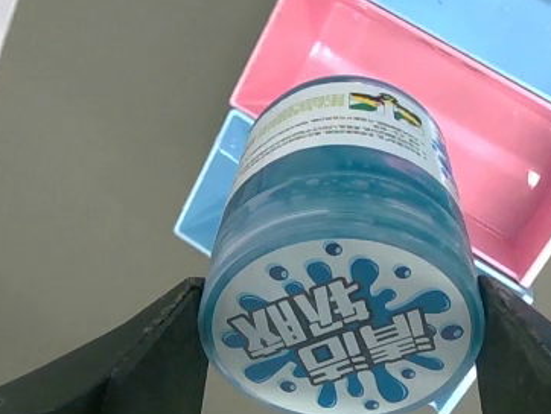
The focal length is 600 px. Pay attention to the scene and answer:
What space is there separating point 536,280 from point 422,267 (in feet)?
0.80

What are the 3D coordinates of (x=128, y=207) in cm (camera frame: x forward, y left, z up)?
(40.8, 9.7, -0.1)

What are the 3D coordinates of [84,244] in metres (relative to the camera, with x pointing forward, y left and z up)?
(0.424, 0.130, -0.026)

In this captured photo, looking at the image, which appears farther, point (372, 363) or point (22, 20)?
point (22, 20)

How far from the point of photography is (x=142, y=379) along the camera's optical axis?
0.10 meters

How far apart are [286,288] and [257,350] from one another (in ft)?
0.06

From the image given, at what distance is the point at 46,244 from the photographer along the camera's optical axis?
1.427 feet

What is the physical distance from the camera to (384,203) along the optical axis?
0.390 feet

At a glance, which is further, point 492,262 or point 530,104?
point 530,104

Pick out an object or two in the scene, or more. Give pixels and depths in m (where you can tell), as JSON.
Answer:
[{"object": "pink bin", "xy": [452, 125]}, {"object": "end light-blue bin", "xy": [206, 198], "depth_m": 0.317}, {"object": "blue round tape roll", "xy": [341, 292], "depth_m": 0.120}]

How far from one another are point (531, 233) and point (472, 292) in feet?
0.64

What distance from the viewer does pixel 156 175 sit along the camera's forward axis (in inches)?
15.67

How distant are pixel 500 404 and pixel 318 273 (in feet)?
0.15

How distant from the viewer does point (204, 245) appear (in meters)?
0.31

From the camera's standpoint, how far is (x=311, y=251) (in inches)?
4.55

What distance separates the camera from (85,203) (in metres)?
0.42

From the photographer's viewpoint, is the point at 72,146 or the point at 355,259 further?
the point at 72,146

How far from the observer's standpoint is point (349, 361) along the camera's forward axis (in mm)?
130
